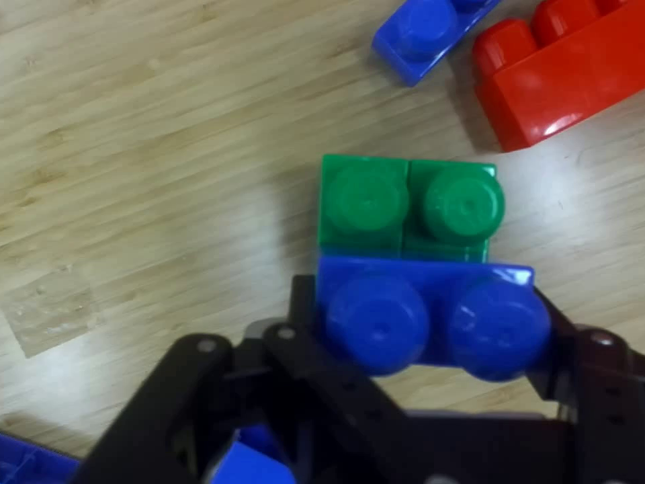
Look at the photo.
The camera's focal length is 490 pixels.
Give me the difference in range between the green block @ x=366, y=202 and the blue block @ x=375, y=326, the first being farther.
33 millimetres
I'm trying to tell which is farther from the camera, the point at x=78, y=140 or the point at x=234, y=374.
the point at x=78, y=140
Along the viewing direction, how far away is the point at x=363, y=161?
171 millimetres
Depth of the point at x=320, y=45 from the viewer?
254 millimetres
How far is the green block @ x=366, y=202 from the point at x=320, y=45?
127 millimetres
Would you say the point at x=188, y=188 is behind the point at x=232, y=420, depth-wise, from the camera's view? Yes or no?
yes
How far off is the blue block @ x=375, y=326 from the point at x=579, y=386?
50 millimetres
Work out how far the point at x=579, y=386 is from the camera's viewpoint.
96 millimetres
